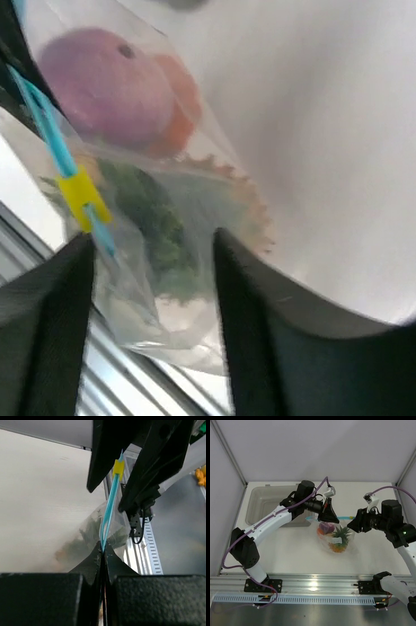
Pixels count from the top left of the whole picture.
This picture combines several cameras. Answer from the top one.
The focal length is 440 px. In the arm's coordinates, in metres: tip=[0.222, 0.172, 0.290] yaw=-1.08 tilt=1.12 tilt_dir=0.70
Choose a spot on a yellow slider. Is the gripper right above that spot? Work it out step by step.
Yellow slider: at (81, 196)
Spot straight below the gripper: (277, 265)
Error right in the image: about -0.022 m
Error up in the image: about 0.016 m
Image right, in the arm's axes = (cos(yaw), sin(yaw)) = (cos(-1.08), sin(-1.08)) = (0.471, -0.882)
Image up, in the arm's axes = (-sin(yaw), cos(yaw)) = (0.882, 0.471)
Move = error right * image right + error up * image up = -0.022 * (0.471, -0.882) + 0.016 * (0.882, 0.471) = (0.004, 0.027) m
Goal = tip + move = (0.222, 0.172) + (0.004, 0.027) = (0.226, 0.199) m
Length of the move = sqrt(0.004^2 + 0.027^2) = 0.027 m
Lined up (within 0.02 m)? 0.027 >= 0.02, so no
